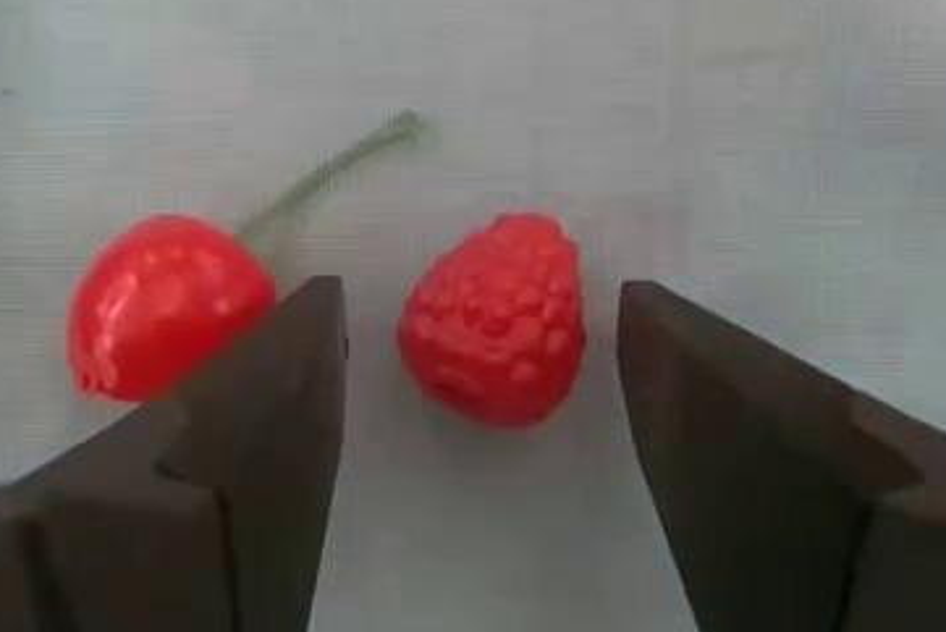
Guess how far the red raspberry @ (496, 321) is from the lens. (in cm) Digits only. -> 9.8
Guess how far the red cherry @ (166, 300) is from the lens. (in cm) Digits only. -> 9.9
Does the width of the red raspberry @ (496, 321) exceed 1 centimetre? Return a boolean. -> True
